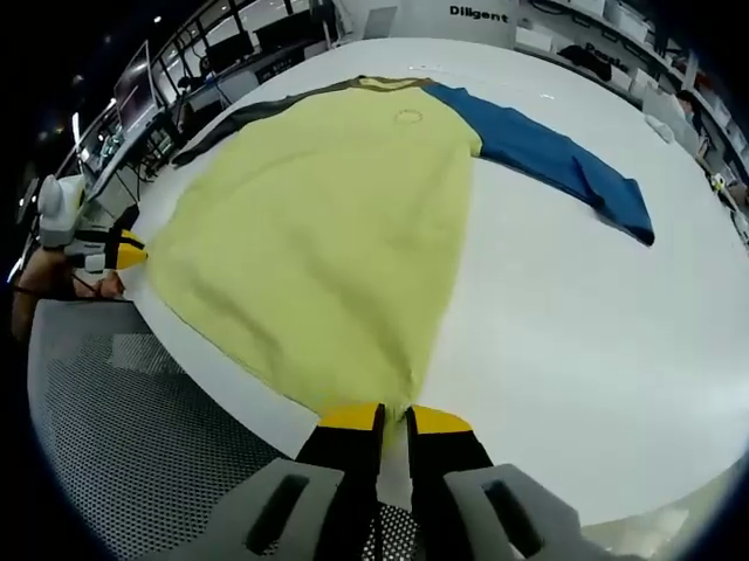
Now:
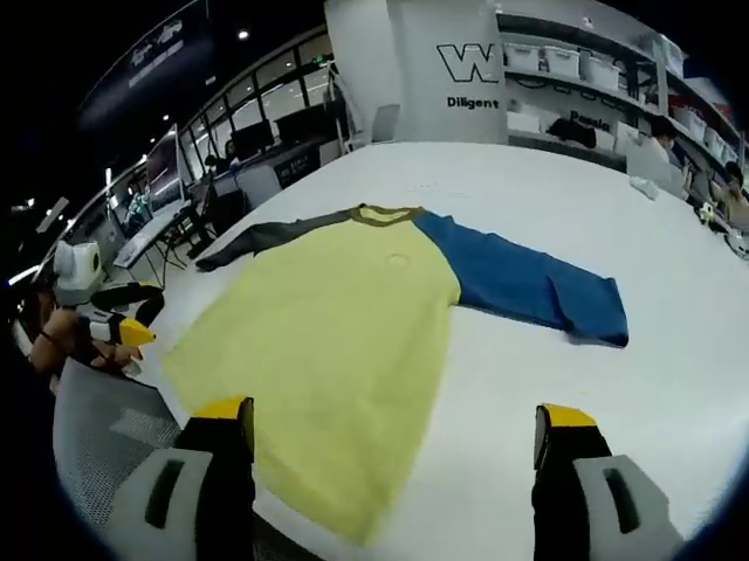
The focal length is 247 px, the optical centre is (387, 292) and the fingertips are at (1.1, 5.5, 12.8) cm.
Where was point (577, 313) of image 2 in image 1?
[605, 195]
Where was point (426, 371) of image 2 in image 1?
[451, 208]
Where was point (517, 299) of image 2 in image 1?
[544, 166]
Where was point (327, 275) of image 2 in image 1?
[324, 132]
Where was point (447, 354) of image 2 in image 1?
[472, 198]
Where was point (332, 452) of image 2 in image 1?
[335, 317]
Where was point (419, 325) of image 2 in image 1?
[438, 170]
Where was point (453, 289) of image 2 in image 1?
[473, 141]
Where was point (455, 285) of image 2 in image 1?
[476, 138]
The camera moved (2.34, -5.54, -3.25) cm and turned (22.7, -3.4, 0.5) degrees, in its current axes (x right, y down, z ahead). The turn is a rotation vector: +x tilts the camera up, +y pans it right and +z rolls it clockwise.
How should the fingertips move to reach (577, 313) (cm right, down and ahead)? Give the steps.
In image 1: (605, 195)
Lens distortion: too large to triangulate
Depth: about 19.9 cm
Right of the camera: about 19.6 cm
Down from the camera: about 2.2 cm
Offset = (right, down, depth) - fingertips = (19.6, 2.2, 19.9) - (1.1, 5.5, 12.8) = (18.5, -3.3, 7.1) cm
Between the fingers? no
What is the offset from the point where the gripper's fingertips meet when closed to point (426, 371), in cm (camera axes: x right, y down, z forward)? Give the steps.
In image 1: (451, 208)
Lens distortion: too large to triangulate
Depth: about 19.9 cm
Right of the camera: about 3.3 cm
Down from the camera: about 6.6 cm
Offset = (right, down, depth) - fingertips = (3.3, 6.6, 19.9) - (1.1, 5.5, 12.8) = (2.2, 1.1, 7.1) cm
Between the fingers? no
